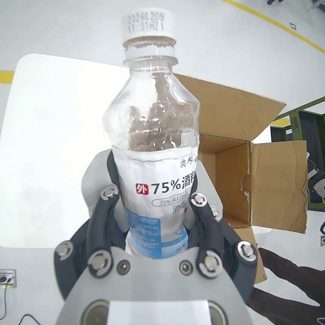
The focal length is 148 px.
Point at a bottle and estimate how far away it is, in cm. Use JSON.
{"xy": [154, 128], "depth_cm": 7.9}
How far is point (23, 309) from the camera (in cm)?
79.2
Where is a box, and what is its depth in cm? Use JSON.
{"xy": [228, 181], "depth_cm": 47.1}
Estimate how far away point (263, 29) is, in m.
1.713
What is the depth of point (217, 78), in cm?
137.8
